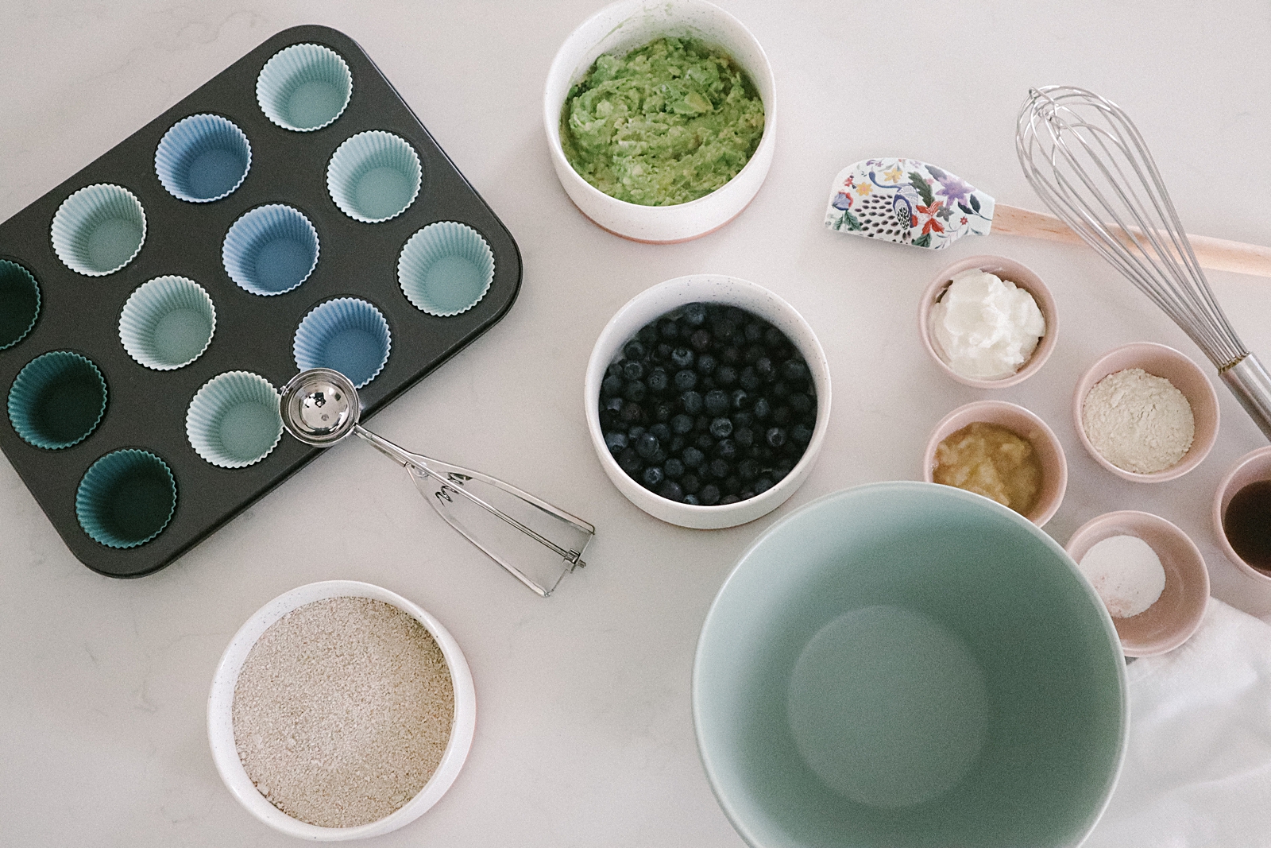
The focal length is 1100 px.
From this photo, how wide is the bowl of blueberries at pixel (708, 400)?
Answer:
Just about 156 mm.
In three-dimensional space, how far apart are the bowl of blueberries at pixel (708, 400) and the empty muffin cup at pixel (126, 498)?
Answer:
~393 mm
How wide does the hand have to open to take the empty muffin cup at pixel (126, 498)?
Answer:
roughly 69 mm
For my lab report, what is the width of the white ceramic bowl at pixel (230, 682)?
Answer:
Close to 160 mm.
Planning a pinch grasp on the mashed avocado: how wide is it?
Answer:
That'd be about 133 mm.
Give your best guess for how wide the small pink bowl at pixel (1021, 428) is.
Answer:
It's about 82 mm across.
Find the distance between the white ceramic bowl at pixel (230, 682) and the metal cookie scoop at pixel (449, 485).
Answer:
I get 177 mm.
